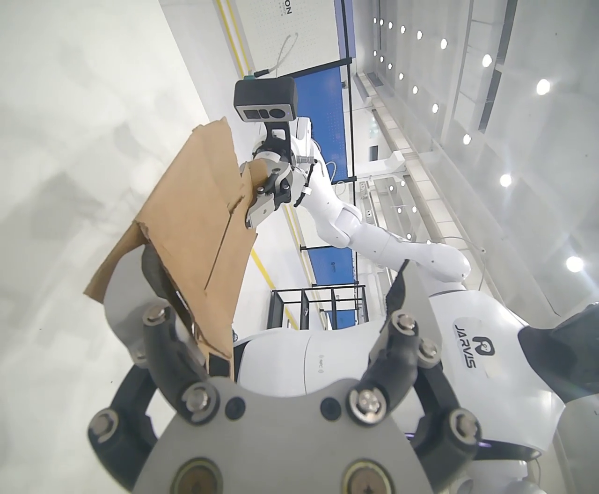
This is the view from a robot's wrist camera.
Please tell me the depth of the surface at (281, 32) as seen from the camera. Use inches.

I'd estimate 86.1 in.

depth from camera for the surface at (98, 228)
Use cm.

27.4 cm, roughly.

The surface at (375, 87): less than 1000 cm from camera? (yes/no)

Yes

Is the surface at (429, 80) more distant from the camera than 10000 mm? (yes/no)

No

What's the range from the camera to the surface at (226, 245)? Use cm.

Somewhere near 19.9 cm.

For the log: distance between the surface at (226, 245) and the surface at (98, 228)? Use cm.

Straight line: 20.3 cm.

